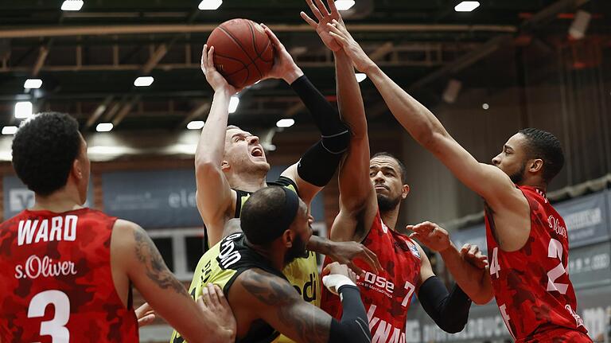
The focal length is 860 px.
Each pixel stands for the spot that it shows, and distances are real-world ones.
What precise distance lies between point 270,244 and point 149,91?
13.0 metres

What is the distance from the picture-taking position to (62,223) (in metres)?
2.78

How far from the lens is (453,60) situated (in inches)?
631

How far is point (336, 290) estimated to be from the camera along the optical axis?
11.1ft

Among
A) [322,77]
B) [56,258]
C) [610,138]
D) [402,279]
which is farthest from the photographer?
[322,77]

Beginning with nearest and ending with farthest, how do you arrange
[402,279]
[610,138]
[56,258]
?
1. [56,258]
2. [402,279]
3. [610,138]

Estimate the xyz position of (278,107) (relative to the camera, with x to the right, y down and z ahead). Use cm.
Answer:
(-57, -132, 1783)

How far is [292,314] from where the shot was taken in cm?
319

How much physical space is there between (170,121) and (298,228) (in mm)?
14870

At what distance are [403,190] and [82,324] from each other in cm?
271

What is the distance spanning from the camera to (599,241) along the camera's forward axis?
12.1 m

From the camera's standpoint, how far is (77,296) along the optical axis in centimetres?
272

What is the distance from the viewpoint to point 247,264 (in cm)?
336

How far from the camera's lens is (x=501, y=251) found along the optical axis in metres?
4.14

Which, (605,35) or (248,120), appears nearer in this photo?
(605,35)

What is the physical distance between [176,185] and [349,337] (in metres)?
14.5

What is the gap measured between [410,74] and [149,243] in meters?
14.3

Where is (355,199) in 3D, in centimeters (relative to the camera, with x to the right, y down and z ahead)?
(25, 14, 431)

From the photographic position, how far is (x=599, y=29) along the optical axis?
41.3ft

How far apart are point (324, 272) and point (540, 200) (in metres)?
1.21

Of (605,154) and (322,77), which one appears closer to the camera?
(605,154)

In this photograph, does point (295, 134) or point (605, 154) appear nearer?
point (605, 154)

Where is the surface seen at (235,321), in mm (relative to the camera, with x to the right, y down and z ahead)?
(-268, 579, 3307)
